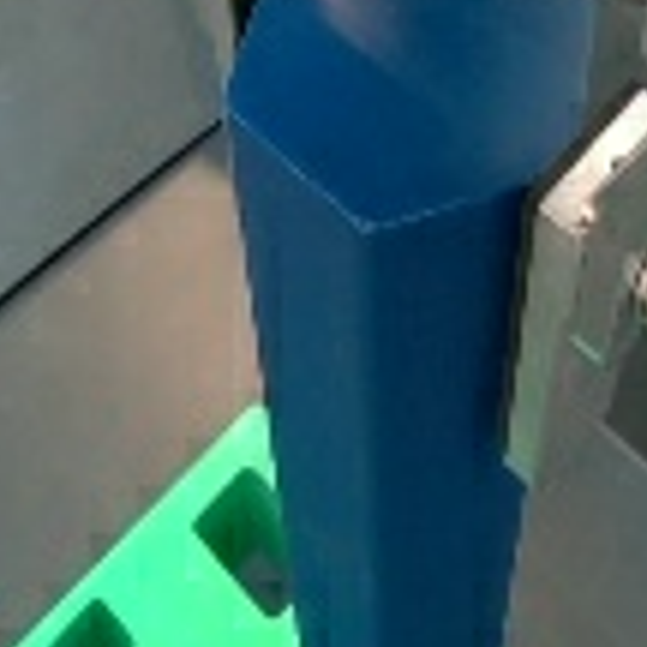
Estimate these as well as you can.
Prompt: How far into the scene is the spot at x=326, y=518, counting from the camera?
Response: Around 6.1 in.

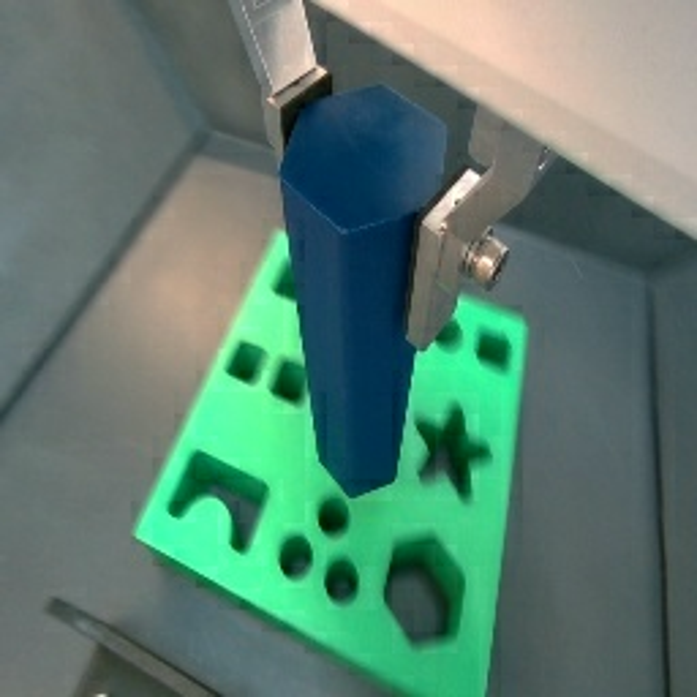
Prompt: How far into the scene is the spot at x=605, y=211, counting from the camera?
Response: Around 16.5 in.

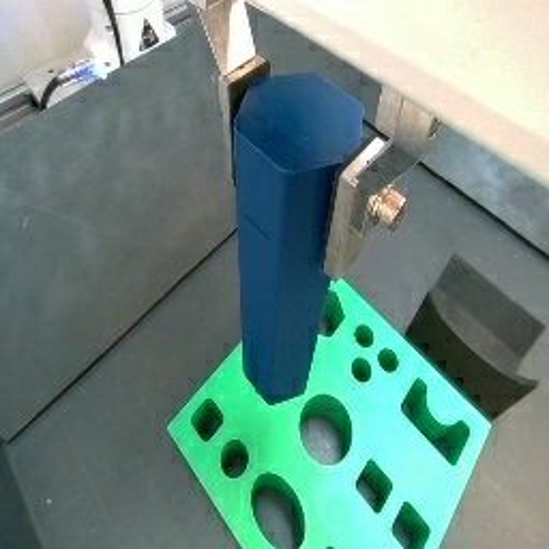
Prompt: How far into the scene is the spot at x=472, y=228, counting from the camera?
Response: Around 20.1 in.

